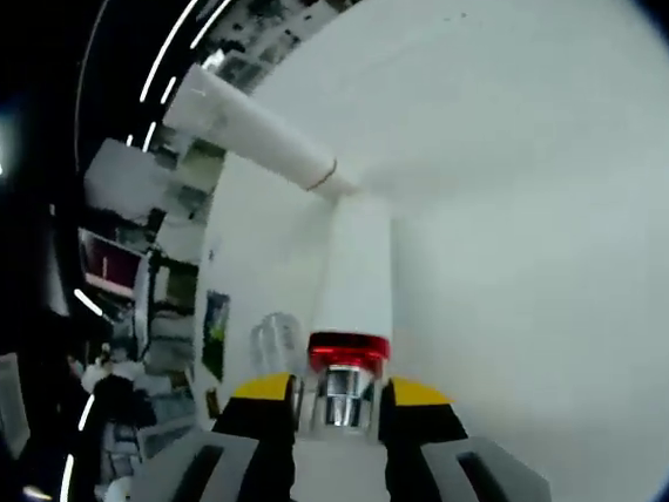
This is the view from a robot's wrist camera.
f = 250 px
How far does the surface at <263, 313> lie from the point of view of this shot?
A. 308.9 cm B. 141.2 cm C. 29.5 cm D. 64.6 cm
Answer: C
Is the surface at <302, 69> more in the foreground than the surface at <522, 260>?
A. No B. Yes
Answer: A
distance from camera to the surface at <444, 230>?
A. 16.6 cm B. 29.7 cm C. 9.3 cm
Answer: A
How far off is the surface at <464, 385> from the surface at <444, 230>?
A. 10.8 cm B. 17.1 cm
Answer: A
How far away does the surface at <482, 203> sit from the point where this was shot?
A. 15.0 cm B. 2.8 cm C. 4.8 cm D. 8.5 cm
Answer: A
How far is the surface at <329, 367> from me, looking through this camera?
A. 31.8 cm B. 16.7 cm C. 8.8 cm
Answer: C
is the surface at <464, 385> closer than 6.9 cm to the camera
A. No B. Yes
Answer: A
